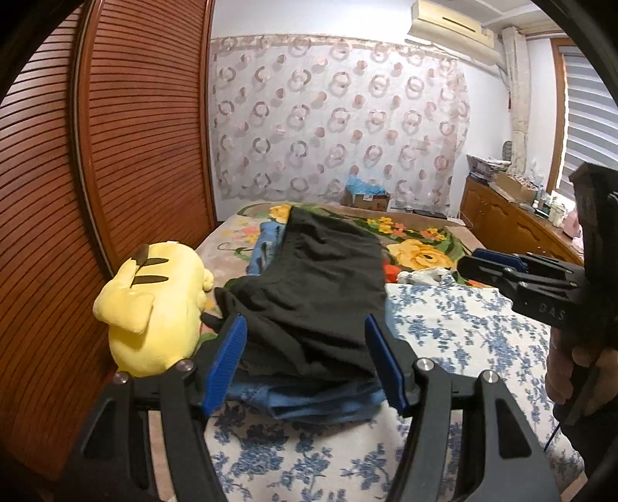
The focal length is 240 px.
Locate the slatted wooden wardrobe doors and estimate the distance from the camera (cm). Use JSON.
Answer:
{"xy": [136, 134], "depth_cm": 52.4}

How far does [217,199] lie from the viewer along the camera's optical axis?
2.155 m

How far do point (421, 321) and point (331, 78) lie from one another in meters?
1.966

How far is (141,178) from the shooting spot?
1.972ft

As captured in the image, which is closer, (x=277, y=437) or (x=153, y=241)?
(x=277, y=437)

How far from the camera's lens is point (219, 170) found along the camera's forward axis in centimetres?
199.8

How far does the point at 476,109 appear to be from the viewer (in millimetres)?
1463

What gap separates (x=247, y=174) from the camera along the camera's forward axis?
2.015 metres

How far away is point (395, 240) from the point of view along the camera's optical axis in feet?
3.744

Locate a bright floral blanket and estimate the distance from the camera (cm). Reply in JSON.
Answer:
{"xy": [421, 250], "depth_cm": 107.2}

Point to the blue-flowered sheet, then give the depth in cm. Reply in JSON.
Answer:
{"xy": [463, 347], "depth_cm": 27.8}

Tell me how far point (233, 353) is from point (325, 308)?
10.0cm

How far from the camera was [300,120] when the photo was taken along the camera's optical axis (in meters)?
1.742

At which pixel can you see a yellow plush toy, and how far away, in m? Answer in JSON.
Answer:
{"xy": [154, 308], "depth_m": 0.416}

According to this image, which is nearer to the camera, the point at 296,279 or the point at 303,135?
the point at 296,279

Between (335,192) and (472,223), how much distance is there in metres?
1.352

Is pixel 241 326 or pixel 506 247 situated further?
pixel 506 247

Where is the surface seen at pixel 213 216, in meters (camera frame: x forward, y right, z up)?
(1.237, -0.516, 0.222)

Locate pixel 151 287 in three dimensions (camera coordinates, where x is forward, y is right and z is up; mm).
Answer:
(465, -362, -71)

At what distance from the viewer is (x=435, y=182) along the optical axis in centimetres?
188.5

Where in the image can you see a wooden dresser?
[515,228]

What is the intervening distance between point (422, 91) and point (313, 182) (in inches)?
51.96
